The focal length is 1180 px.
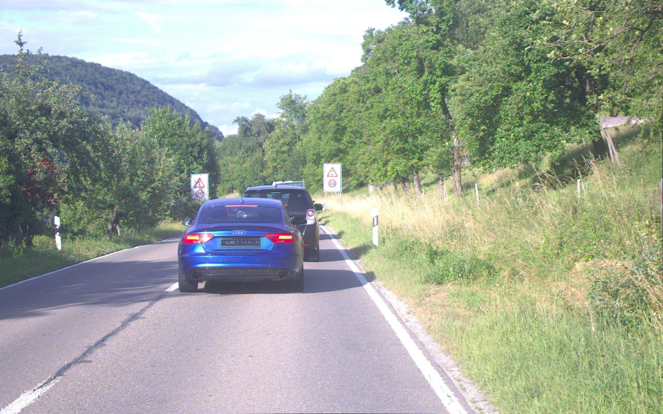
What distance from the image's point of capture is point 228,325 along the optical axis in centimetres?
1323

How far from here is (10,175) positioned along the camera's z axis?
32.3 metres

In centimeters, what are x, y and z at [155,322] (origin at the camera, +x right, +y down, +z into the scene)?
(-198, 135, 1347)

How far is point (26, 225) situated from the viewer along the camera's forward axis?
3195 centimetres

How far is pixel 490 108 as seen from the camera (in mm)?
38238

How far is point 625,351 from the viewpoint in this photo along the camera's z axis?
8.64 meters

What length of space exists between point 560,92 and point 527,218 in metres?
14.4

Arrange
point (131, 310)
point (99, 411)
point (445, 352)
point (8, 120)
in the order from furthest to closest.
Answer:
point (8, 120), point (131, 310), point (445, 352), point (99, 411)

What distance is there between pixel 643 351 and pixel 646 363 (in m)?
0.45

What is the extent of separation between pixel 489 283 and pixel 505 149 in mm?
20296

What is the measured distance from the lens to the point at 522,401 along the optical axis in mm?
8105

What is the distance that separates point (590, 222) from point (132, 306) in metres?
7.92

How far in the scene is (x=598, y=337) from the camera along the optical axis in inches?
352

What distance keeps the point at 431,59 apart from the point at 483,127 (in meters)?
6.22

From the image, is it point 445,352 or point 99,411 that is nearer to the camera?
point 99,411

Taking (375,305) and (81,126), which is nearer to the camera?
(375,305)

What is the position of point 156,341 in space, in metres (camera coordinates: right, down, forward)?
(-1.71, 1.37, 11.74)

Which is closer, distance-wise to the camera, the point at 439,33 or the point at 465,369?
the point at 465,369

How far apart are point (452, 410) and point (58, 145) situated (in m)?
31.8

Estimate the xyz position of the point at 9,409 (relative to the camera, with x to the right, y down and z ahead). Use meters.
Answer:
(-2.24, 1.44, 8.28)

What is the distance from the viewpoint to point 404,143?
5481 cm

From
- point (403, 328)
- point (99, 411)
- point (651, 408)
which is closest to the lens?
point (651, 408)

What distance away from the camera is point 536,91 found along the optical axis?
119 ft
